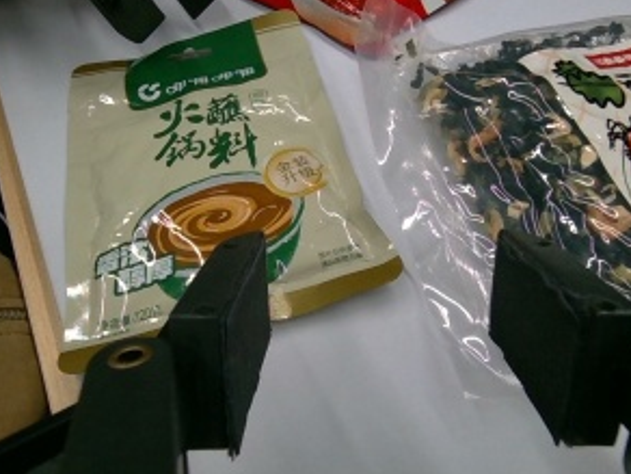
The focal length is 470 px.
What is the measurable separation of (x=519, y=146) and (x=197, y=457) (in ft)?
0.57

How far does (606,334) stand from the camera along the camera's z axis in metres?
0.07

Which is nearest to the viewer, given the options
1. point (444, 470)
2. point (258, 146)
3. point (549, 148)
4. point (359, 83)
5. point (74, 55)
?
point (444, 470)

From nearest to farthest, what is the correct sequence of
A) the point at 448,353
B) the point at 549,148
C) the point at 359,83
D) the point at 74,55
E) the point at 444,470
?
1. the point at 444,470
2. the point at 448,353
3. the point at 549,148
4. the point at 359,83
5. the point at 74,55

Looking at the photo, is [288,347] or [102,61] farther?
[102,61]

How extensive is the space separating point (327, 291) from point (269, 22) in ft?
0.56

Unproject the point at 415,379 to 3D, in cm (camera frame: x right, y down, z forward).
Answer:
(3.6, 5.1, 16.7)

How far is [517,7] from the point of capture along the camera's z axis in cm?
29.1

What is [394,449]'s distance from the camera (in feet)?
0.51

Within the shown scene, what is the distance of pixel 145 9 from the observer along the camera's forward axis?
0.722ft

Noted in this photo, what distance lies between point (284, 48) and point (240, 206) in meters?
0.11

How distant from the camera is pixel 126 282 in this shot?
19.1cm

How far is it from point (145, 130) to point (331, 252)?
0.12 meters

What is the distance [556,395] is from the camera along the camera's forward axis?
0.243ft

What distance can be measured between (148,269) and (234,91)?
10.3 cm

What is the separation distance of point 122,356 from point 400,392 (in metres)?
0.12

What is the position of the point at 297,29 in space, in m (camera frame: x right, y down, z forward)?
(-0.010, -0.118, 0.266)

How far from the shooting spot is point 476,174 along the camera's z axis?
0.20 metres

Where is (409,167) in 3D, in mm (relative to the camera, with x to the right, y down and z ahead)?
(42, -31, 207)

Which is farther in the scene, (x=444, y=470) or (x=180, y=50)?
(x=180, y=50)

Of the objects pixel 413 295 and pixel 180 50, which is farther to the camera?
pixel 180 50

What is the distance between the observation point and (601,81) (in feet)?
0.69

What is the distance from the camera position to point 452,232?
0.19m
